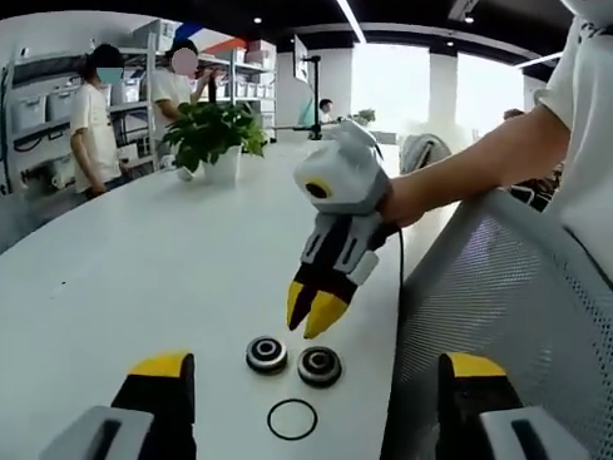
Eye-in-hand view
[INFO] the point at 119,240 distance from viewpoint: 0.526 m
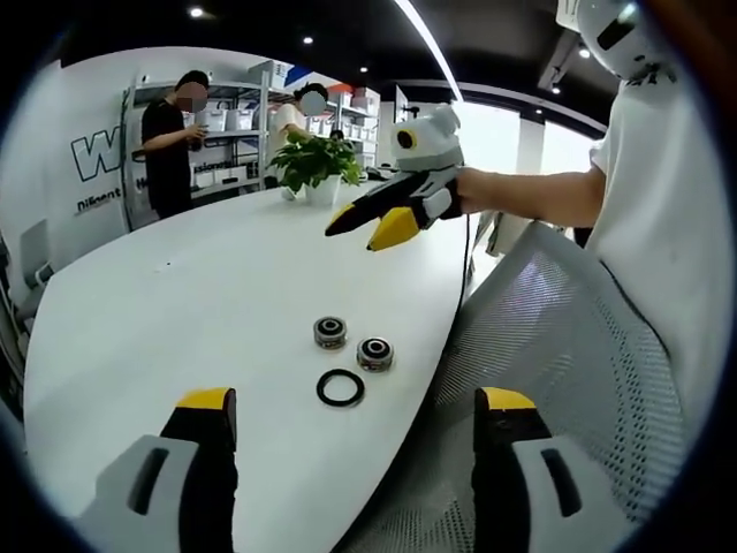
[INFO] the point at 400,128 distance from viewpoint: 0.236 m
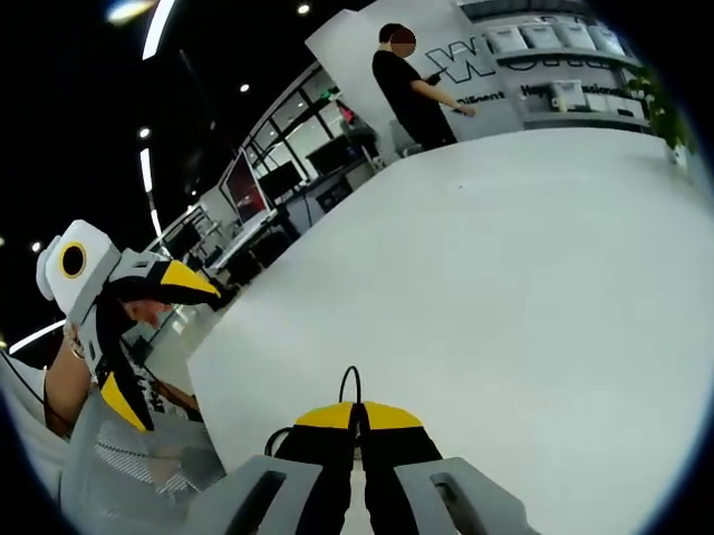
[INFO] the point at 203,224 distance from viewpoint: 4.236 m
